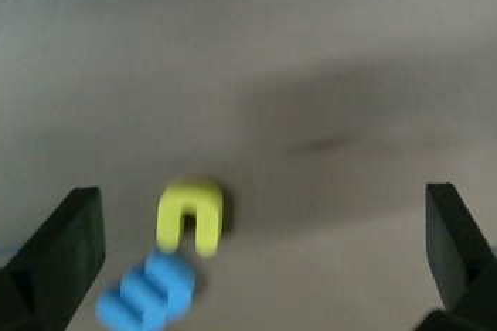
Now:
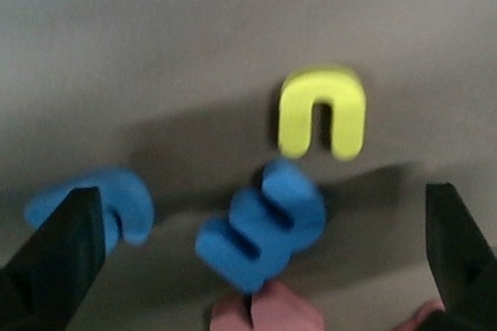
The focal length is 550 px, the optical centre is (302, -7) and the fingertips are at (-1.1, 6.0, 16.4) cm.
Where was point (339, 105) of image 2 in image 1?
[199, 217]
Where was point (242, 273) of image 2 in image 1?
out of view
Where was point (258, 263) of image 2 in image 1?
[142, 326]
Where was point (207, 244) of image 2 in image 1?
[104, 308]
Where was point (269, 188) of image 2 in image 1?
[150, 272]
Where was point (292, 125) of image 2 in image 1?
[165, 229]
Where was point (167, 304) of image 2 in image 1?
out of view
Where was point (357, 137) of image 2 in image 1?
[212, 242]
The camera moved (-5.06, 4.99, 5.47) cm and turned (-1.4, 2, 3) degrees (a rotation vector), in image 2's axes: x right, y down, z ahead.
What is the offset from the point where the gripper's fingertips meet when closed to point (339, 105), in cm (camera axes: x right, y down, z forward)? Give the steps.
Match in image 1: (199, 217)
Lens distortion: small
Without the rotation = (199, 217) rotated by (1.4, -2, -3) degrees = (192, 208)
Disparity in x = 192 - 339 = -147 px
Pixels from centre = 192 - 302 = -110 px
Depth = (focal length * move right - pixels from centre * move ahead) / disparity = (550 * (-5.06) - (-110) * 5.47) / (-147) = (-2783 - (-601.7)) / (-147) = -2181.3 / (-147) = 14.8 cm
Right of the camera = (x - centre x) * depth / focal length = (339 - 302) * 14.8 / 550 = 1.0 cm
Down from the camera = (y - centre y) * depth / focal length = (105 - (-7)) * 14.8 / 550 = 3.0 cm
From the fingertips = (right, down, depth) - fingertips = (1.0, 3.0, 14.8) - (-1.1, 6.0, 16.4) = (2.1, -3.0, -1.6) cm
Between the fingers? no
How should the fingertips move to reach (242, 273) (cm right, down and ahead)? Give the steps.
Match in image 1: out of view, so can't triangulate
Depth by eye: about 15.8 cm
Right of the camera = (x - centre x) * depth / focal length = (242 - 302) * 15.8 / 550 = -1.7 cm
Down from the camera = (y - centre y) * depth / focal length = (273 - (-7)) * 15.8 / 550 = 8.0 cm
From the fingertips = (right, down, depth) - fingertips = (-1.7, 8.0, 15.8) - (-1.1, 6.0, 16.4) = (-0.6, 2.0, -0.6) cm
Between the fingers? no
